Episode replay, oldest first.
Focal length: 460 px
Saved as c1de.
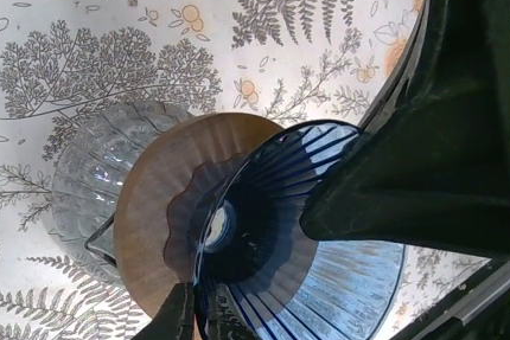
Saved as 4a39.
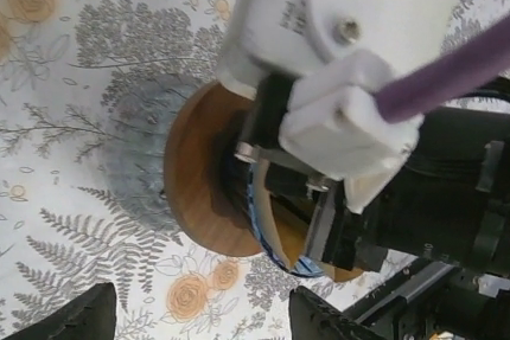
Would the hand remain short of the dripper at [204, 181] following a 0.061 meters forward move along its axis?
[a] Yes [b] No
[a]
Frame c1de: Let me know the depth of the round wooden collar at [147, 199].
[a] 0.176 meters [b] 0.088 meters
[a]
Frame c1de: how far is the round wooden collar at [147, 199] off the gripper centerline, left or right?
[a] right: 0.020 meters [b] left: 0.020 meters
[b]
